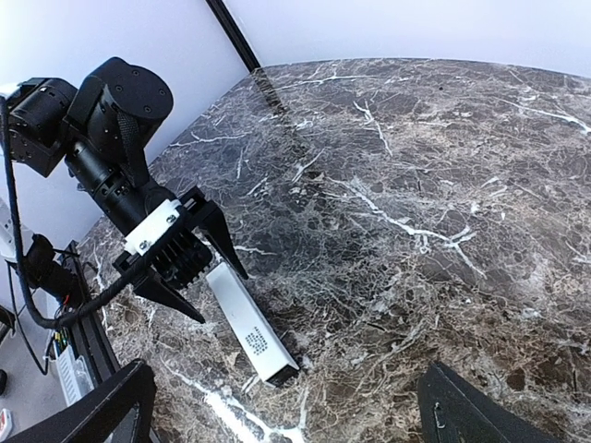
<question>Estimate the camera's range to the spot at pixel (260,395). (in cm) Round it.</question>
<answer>25</answer>
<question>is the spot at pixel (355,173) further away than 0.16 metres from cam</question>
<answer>yes</answer>
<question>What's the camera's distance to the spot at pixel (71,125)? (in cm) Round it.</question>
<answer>21</answer>
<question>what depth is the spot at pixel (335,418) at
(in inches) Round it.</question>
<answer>8</answer>
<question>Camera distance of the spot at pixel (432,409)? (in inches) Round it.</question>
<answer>3</answer>
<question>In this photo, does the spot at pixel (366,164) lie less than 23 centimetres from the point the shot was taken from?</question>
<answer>no</answer>
